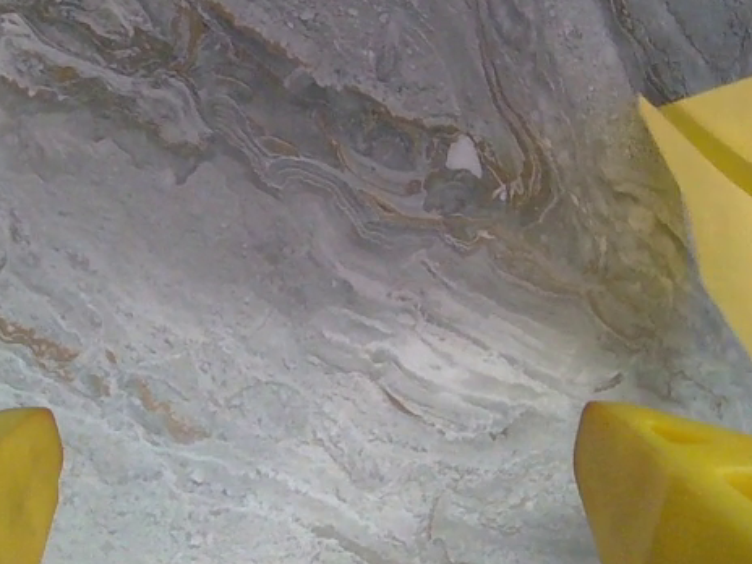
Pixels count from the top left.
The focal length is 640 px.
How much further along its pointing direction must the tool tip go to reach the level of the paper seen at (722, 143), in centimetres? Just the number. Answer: 22.0
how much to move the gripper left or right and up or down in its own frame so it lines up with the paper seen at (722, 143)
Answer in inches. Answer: right by 7.7, down by 1.3
